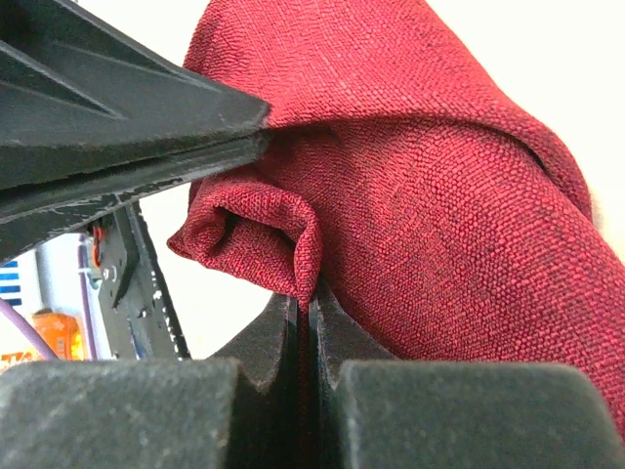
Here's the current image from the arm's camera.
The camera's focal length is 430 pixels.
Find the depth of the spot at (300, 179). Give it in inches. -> 5.0 in
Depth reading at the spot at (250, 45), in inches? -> 5.2 in
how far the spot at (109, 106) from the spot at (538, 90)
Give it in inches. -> 4.1 in
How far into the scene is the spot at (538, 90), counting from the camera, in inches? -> 3.9 in
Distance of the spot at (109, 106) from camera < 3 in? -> Nope
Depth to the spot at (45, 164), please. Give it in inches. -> 3.8 in
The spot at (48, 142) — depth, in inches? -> 3.7 in
